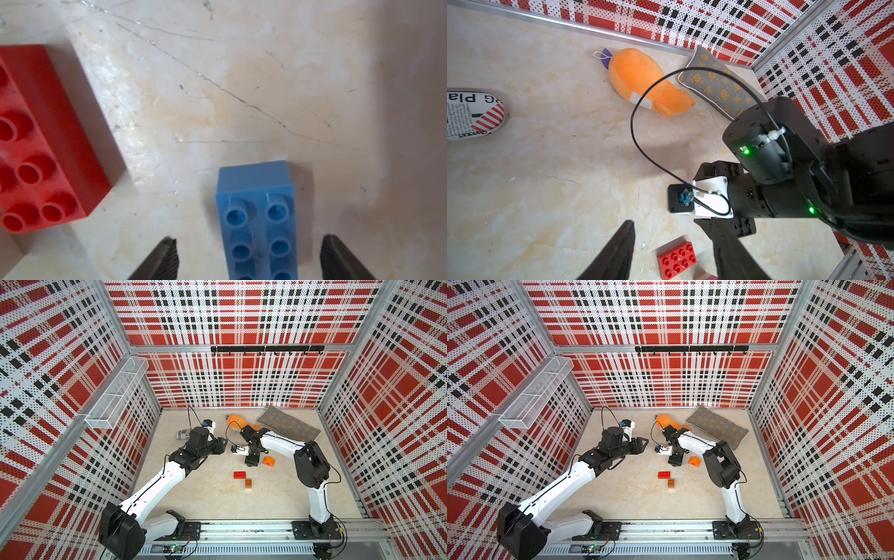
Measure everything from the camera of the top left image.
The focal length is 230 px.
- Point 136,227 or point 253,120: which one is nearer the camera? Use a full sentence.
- Of point 136,227 and point 253,120, nearest the camera position is point 253,120.
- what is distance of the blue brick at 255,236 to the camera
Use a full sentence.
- The range from the camera to the blue brick at 255,236 is 10.2 cm.
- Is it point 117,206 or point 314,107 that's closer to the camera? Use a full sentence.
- In the comparison between point 117,206 and point 314,107, the closer to the camera is point 314,107.
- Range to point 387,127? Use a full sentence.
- The depth of point 387,127 is 10.0 cm.
